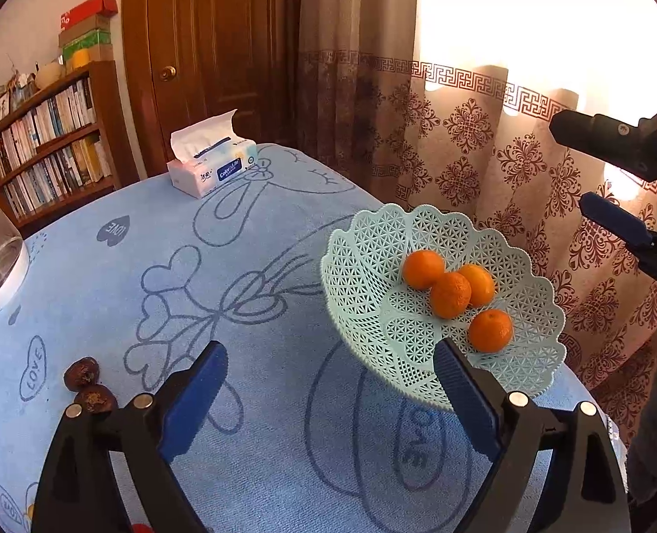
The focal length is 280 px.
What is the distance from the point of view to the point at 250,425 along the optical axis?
0.553 ft

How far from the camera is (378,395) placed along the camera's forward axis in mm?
188

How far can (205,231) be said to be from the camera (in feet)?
1.041

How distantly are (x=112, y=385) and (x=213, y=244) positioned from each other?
191 mm

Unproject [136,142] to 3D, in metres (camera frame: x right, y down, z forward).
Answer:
(-0.918, -0.591, 1.002)

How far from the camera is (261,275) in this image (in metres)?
0.272

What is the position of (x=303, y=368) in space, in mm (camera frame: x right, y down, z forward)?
(-19, 78, 204)

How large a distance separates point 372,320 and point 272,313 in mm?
87

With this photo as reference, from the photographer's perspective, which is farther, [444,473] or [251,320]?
[251,320]

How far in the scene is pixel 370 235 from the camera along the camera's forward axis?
0.263 meters

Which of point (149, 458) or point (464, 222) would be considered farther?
point (464, 222)

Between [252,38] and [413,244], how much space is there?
48.86 inches

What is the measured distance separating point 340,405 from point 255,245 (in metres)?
0.192

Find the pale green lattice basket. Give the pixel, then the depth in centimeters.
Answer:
(369,292), 24.7 centimeters

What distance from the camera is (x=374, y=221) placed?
264mm

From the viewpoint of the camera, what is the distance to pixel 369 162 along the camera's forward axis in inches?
39.29

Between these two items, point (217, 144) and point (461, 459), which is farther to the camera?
point (217, 144)

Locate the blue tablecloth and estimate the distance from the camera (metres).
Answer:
(265, 419), 0.173 metres

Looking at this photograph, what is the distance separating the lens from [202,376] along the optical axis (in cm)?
8.7
